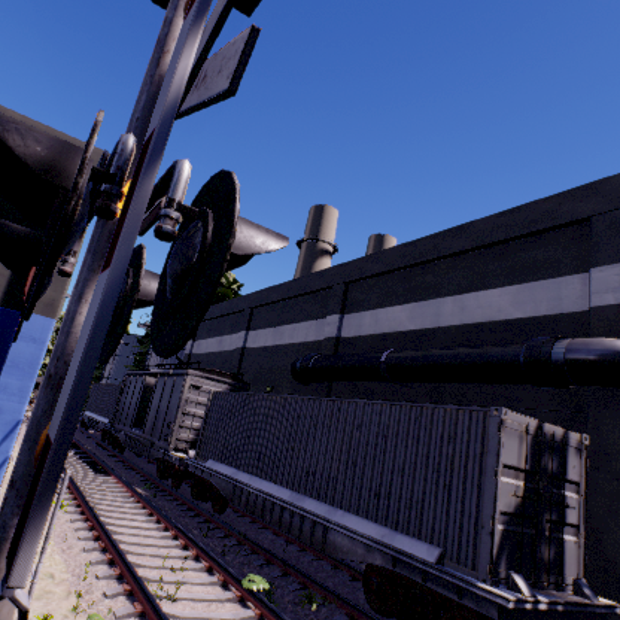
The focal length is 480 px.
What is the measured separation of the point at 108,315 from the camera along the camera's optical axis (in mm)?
1708

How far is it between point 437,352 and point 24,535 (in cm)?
1350

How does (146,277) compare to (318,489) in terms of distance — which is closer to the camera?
(146,277)

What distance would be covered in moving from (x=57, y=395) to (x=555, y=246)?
14.4 meters

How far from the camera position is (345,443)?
11238mm

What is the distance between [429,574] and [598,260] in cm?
872

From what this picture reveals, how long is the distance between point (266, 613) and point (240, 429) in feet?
24.8

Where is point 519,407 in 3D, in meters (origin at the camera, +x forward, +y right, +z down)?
(13.36, 5.44, 2.56)

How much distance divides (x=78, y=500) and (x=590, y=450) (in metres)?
13.1

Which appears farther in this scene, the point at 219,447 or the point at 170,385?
the point at 170,385

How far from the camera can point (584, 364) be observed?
35.7ft

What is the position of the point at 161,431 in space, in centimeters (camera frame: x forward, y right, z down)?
(2044, -655, 529)

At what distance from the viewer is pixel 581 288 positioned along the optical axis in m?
13.0

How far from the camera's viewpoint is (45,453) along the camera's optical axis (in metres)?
1.66

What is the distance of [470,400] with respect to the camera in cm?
1464

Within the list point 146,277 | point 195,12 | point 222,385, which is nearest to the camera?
point 195,12

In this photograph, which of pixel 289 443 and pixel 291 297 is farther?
pixel 291 297

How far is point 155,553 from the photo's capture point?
404 inches

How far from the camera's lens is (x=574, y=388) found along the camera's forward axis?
12380 millimetres

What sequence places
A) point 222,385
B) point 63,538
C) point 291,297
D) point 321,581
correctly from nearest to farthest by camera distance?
point 63,538, point 321,581, point 222,385, point 291,297

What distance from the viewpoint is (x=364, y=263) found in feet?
67.1

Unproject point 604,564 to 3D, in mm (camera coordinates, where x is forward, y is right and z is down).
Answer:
(10666, 5954, 5196)

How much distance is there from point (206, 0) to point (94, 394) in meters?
41.0
